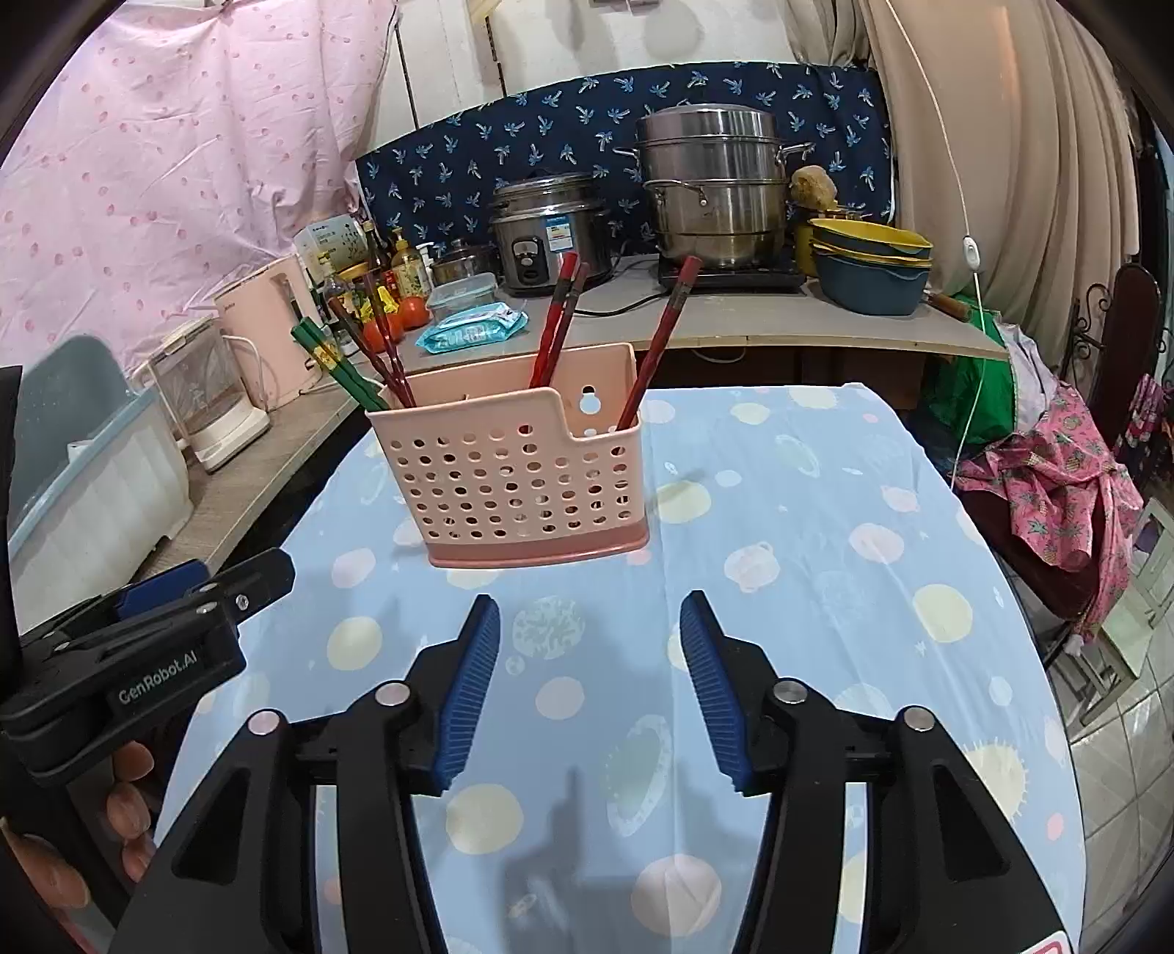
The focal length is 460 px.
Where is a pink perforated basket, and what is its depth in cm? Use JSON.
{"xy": [507, 475], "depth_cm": 30.8}
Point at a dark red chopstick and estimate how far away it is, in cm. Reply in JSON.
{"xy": [690, 266], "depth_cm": 27.7}
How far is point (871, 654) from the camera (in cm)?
24.4
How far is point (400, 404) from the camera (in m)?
0.327
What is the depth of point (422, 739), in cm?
6.9
